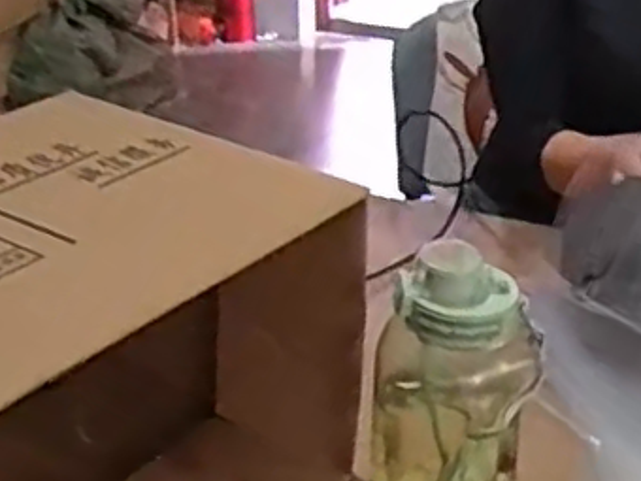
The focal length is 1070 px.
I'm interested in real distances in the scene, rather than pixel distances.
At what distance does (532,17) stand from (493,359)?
27.12 inches

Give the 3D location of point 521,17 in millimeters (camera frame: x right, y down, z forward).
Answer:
(237, -261, 1280)

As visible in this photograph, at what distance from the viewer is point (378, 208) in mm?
1229

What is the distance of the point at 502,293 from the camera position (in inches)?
26.95

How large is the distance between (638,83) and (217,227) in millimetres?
656

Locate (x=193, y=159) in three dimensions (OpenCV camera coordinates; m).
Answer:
(-0.089, -0.056, 0.762)

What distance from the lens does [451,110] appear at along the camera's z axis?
1682 mm

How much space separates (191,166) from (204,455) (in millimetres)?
222

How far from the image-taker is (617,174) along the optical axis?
0.98 metres

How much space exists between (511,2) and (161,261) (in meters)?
0.67

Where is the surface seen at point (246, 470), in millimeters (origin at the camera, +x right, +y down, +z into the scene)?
(-58, 178, 815)

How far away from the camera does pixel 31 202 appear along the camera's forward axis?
68.9 cm

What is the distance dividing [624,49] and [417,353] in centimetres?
67.8

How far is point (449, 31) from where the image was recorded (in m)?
1.69

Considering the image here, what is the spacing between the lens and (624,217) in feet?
3.15

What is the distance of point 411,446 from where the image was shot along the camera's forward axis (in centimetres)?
79.7

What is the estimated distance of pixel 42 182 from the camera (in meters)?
0.70

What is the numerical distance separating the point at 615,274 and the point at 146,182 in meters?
0.40
